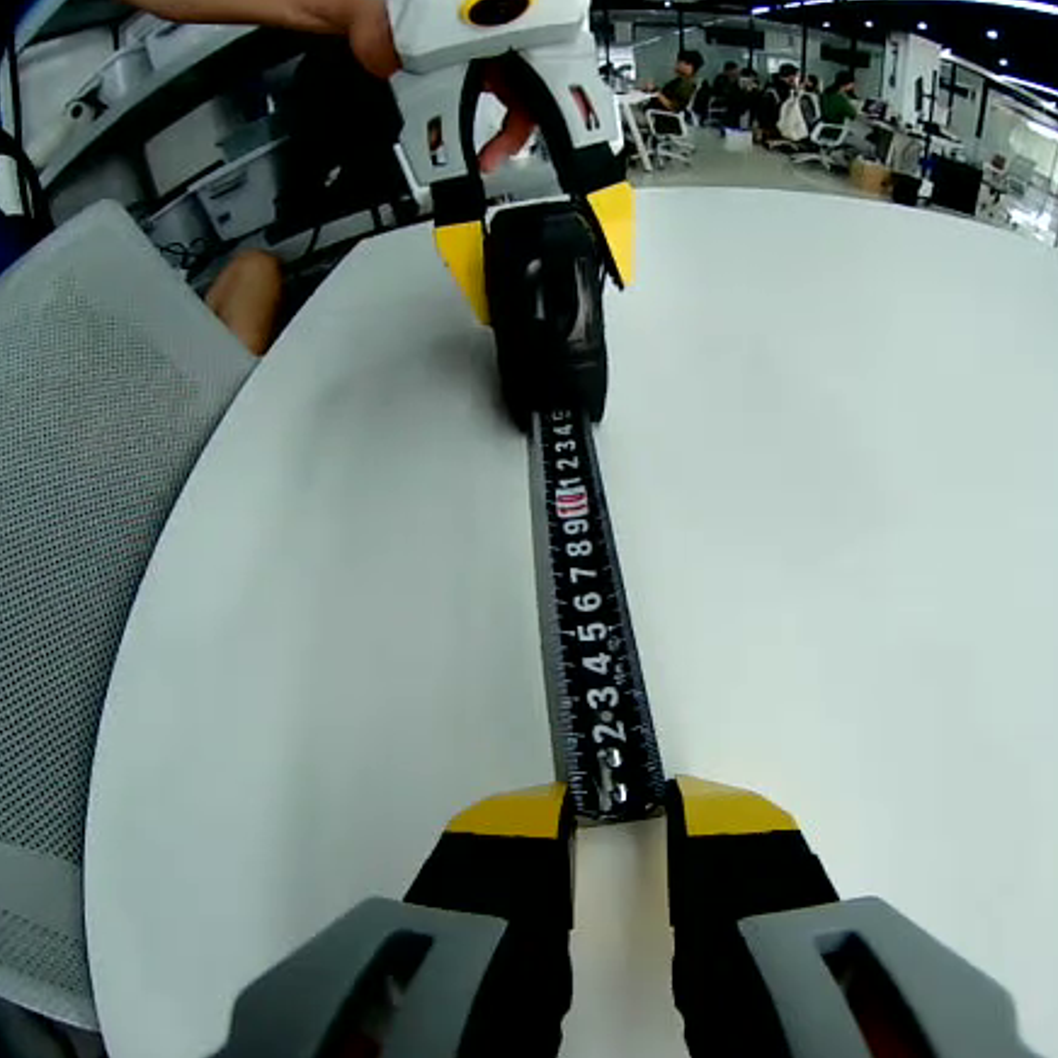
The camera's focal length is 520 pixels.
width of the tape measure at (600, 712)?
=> 24 millimetres.
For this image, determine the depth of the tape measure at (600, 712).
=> 122 millimetres.
